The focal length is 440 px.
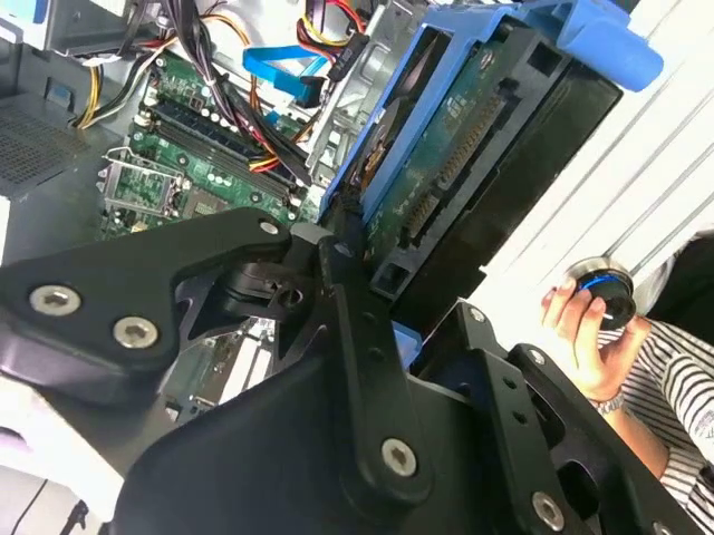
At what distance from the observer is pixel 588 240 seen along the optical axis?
0.456 meters

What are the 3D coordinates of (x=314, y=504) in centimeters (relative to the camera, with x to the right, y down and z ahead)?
(-0.5, 3.2, 5.9)

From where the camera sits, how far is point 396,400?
0.236 ft

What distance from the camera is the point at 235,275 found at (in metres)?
0.099

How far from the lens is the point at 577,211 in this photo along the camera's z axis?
0.441 m

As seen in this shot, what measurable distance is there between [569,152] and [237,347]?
18.09 inches

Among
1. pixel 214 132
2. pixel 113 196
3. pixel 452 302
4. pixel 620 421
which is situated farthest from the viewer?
pixel 620 421

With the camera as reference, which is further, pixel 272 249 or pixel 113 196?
pixel 113 196

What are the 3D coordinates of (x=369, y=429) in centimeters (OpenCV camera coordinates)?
(0.2, 2.4, 6.4)

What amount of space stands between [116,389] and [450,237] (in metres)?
0.080

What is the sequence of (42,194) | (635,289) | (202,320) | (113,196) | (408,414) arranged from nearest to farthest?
(408,414)
(202,320)
(42,194)
(113,196)
(635,289)

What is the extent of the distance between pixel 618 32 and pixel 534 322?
0.469 meters

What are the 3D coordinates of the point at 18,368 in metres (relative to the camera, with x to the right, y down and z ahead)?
(-0.046, 0.014, 0.060)

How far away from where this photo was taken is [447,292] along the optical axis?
12.0cm

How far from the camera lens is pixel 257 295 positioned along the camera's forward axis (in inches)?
4.08

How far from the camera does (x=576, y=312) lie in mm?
441

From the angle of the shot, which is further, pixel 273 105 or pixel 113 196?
pixel 113 196

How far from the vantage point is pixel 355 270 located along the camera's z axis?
0.109 meters

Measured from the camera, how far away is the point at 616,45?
0.274 feet

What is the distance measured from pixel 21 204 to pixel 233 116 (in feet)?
0.525

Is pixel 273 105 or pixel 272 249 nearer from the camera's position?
pixel 272 249

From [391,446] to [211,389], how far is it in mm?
420

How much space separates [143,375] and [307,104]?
0.174 m
